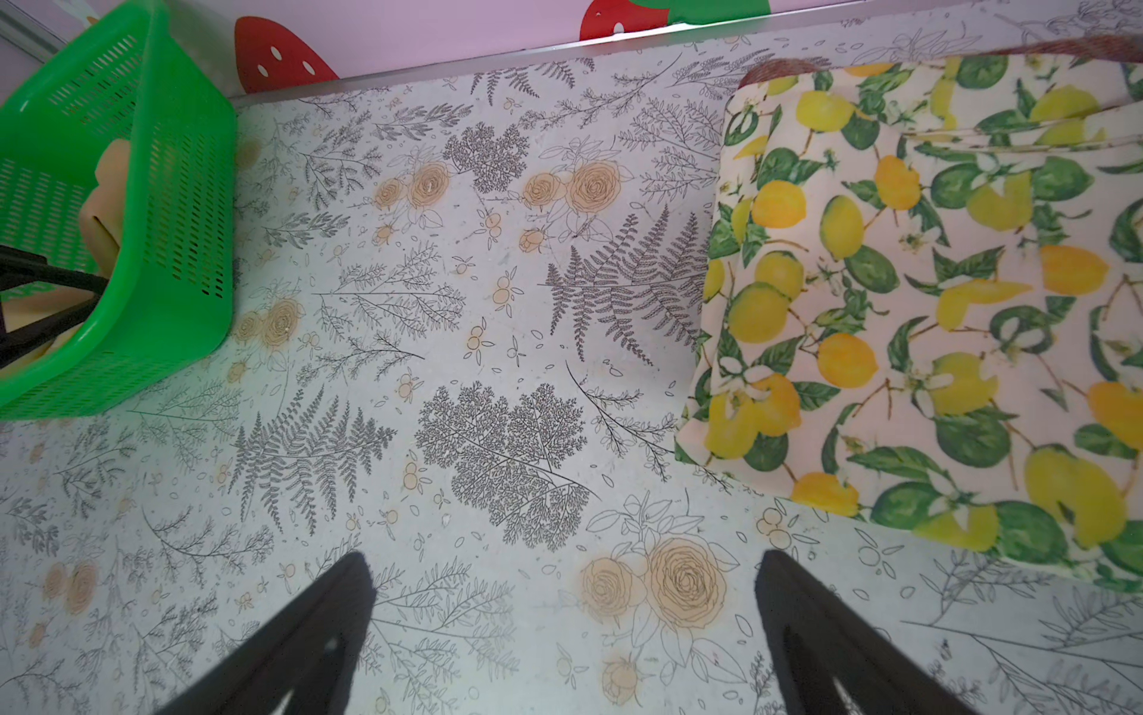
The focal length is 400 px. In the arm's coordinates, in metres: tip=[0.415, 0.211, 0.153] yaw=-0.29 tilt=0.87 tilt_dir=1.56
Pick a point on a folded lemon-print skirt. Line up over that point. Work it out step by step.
Folded lemon-print skirt: at (927, 279)
Spot straight below the gripper: (638, 537)
Gap right in the picture ≈ 0.131 m
Gap up in the picture ≈ 0.095 m
Picture right, in the arm's axes = (cos(yaw), sin(yaw)) = (cos(-0.29), sin(-0.29)) = (0.958, -0.286)
Picture up, in the arm's axes = (-sin(yaw), cos(yaw)) = (0.286, 0.958)
Move = gap right · picture right + gap up · picture up = 0.131 · (0.958, -0.286) + 0.095 · (0.286, 0.958) = (0.153, 0.054) m
New position = tip + move = (0.415, 0.211) + (0.153, 0.054) = (0.568, 0.265) m
Distance to move = √(0.153² + 0.054²) = 0.162 m
Lined up before moving (within 0.02 m)? 0.162 ≥ 0.02, so no
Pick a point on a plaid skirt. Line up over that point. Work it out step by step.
Plaid skirt: at (792, 64)
Spot straight below the gripper: (638, 537)
Gap right in the picture ≈ 0.108 m
Gap up in the picture ≈ 0.230 m
Picture right, in the arm's axes = (cos(yaw), sin(yaw)) = (cos(-0.29), sin(-0.29)) = (0.958, -0.286)
Picture up, in the arm's axes = (-sin(yaw), cos(yaw)) = (0.286, 0.958)
Move = gap right · picture right + gap up · picture up = 0.108 · (0.958, -0.286) + 0.230 · (0.286, 0.958) = (0.169, 0.189) m
New position = tip + move = (0.415, 0.211) + (0.169, 0.189) = (0.584, 0.400) m
Distance to move = √(0.169² + 0.189²) = 0.254 m
Lined up before moving (within 0.02 m)? 0.254 ≥ 0.02, so no
